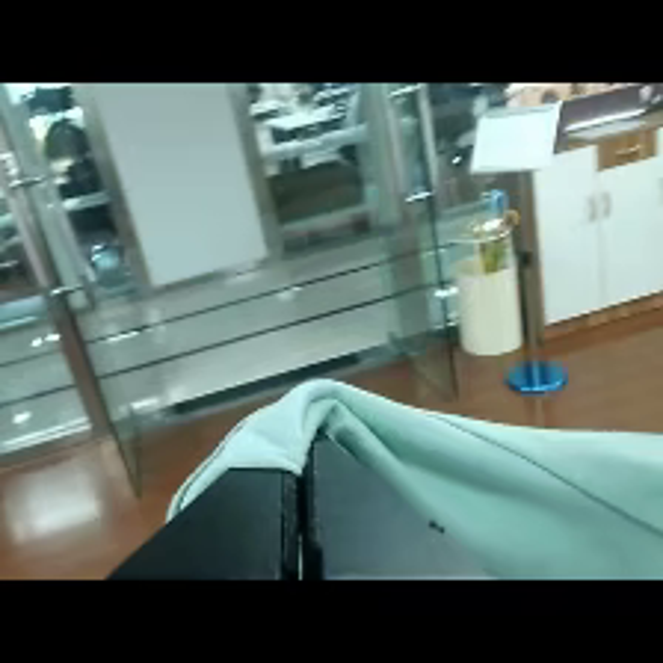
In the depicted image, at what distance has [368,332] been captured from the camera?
268.8 cm

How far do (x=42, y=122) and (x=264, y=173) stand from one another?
685mm

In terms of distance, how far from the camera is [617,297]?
8.821 ft

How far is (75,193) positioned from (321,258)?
84.6 cm

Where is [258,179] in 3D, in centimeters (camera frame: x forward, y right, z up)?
(232.7, -16.4, 53.7)

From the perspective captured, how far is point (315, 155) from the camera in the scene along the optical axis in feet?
7.673

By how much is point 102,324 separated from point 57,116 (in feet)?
2.240

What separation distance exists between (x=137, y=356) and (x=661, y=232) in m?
1.957

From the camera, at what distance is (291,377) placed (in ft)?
8.749

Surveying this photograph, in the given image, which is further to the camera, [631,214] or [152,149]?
[631,214]

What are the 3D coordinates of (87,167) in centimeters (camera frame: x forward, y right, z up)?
(216.1, -67.5, 53.5)

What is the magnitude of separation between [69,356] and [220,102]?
0.988 meters

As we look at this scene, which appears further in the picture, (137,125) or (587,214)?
(587,214)

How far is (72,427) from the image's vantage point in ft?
8.321

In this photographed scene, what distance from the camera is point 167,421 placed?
2.598 metres

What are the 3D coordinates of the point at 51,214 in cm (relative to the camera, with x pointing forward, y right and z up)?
(219.8, -79.6, 39.8)

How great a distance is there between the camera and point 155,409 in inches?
101.63

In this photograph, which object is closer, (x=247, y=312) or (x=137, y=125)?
(x=137, y=125)

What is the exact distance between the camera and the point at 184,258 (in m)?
2.346

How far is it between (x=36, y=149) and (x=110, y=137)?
218 mm

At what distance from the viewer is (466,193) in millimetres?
2452
